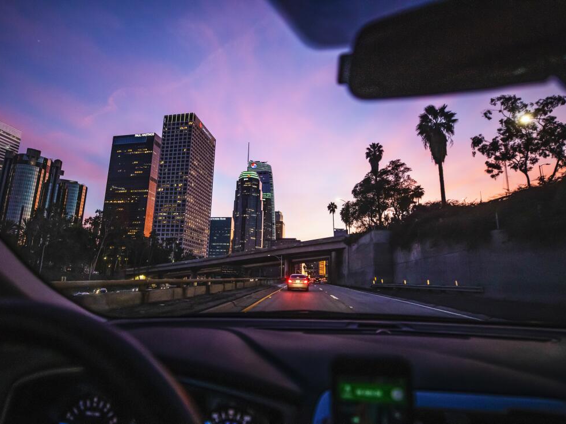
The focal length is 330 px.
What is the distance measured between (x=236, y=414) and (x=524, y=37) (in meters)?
4.30

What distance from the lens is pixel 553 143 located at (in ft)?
59.5

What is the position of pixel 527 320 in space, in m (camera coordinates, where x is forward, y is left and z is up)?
(3.29, -2.31, -1.03)

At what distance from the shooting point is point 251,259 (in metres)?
78.7

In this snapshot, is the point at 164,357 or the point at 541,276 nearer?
the point at 164,357

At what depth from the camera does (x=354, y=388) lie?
4.37ft

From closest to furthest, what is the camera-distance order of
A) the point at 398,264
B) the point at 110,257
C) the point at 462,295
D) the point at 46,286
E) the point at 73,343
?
the point at 73,343 < the point at 46,286 < the point at 462,295 < the point at 398,264 < the point at 110,257

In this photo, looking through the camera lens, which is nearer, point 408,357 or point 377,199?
point 408,357

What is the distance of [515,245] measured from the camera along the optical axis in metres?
19.0

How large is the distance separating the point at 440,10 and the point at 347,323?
124 inches

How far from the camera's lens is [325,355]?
2134mm

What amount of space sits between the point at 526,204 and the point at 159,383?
22.3 metres

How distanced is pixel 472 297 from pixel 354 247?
3387 cm

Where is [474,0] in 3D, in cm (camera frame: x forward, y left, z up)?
(324, -181, 200)

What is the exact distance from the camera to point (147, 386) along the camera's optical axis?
0.82 metres

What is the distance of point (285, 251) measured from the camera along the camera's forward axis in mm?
68411

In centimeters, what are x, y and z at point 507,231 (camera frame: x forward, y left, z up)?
(1992, -1287, -116)

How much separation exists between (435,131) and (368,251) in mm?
16820

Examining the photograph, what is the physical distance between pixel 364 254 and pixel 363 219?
370 inches

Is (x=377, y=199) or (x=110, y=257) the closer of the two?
(x=377, y=199)

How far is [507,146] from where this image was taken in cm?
2215

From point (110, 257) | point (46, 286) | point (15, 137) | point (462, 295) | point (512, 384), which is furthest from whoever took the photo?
point (110, 257)

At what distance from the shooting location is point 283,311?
355 centimetres
